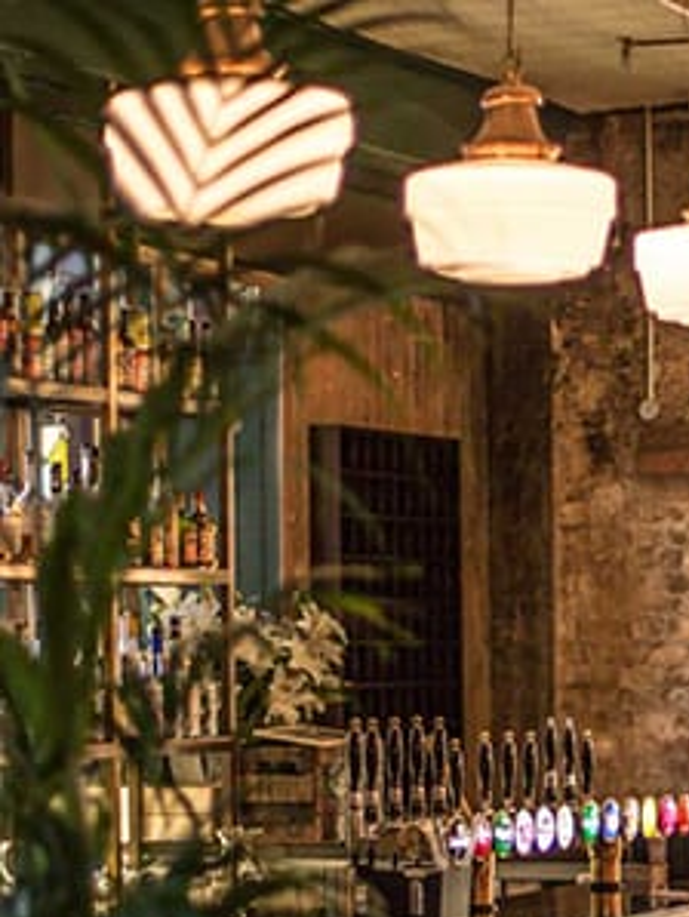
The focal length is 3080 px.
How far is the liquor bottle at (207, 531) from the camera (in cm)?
850.0
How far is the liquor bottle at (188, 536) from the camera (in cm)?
843.8
